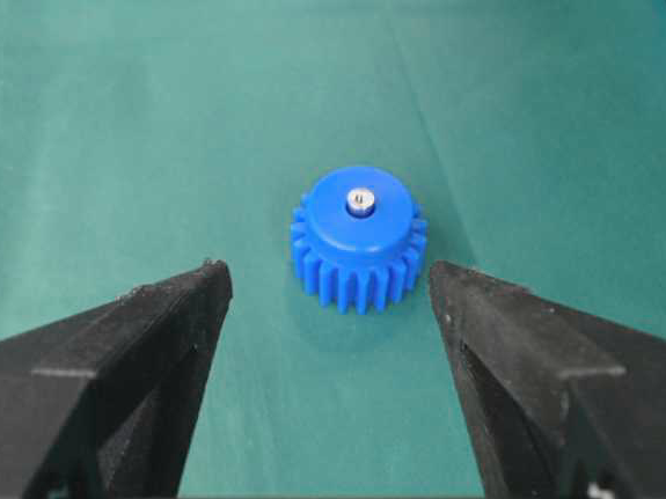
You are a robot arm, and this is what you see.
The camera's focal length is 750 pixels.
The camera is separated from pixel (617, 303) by 36 centimeters.
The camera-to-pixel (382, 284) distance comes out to 34 centimeters.
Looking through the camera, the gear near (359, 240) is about 33 centimeters away.
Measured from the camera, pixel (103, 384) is 9 centimeters away.
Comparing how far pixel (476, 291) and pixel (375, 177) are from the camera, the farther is pixel (375, 177).
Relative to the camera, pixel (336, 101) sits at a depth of 44 centimeters.
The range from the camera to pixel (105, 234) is 38 centimeters.
